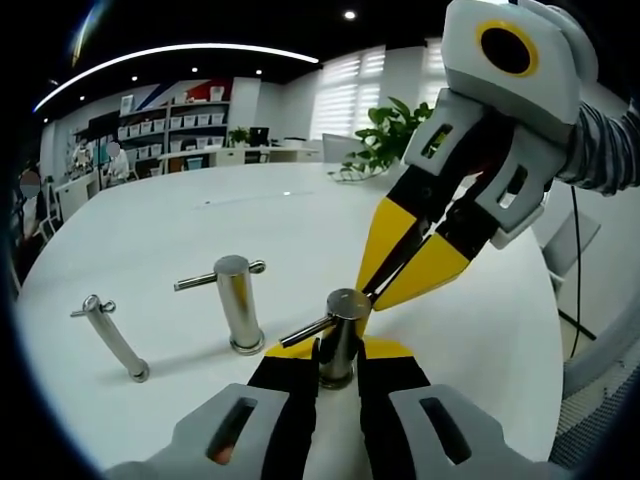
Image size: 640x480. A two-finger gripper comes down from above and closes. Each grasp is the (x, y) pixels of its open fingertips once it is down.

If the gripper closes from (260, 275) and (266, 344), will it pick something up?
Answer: Yes

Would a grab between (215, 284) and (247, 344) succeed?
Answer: Yes

